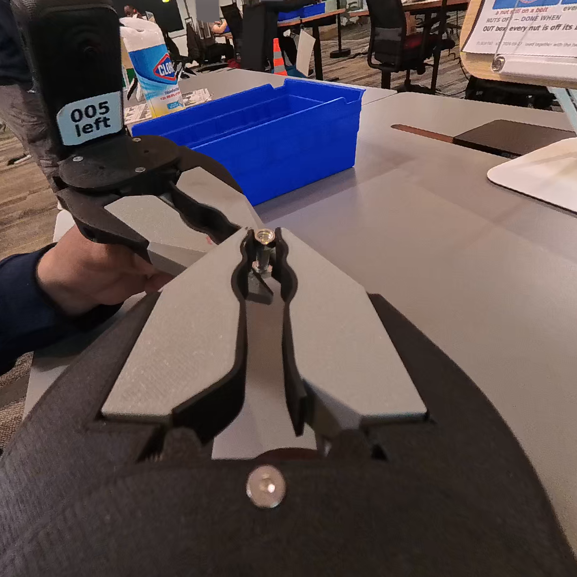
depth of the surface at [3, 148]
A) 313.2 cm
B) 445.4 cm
B) 445.4 cm

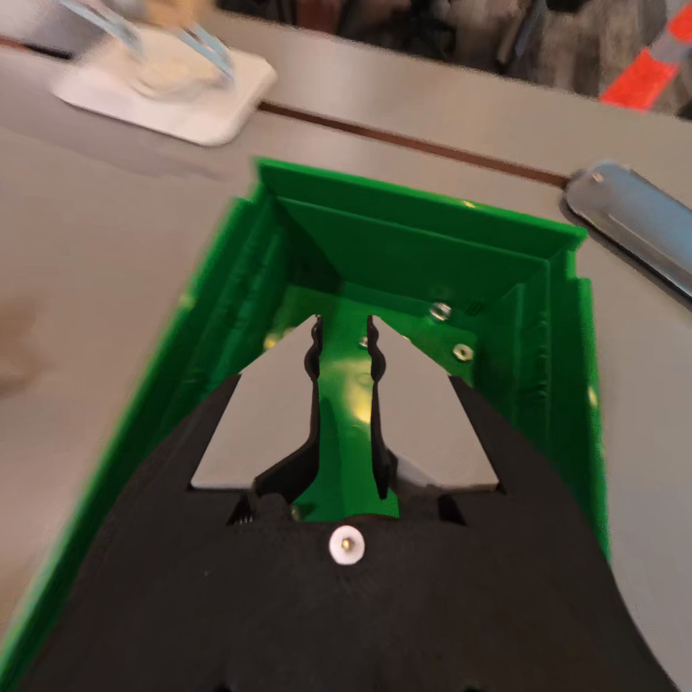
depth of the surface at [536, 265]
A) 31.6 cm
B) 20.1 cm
B) 20.1 cm

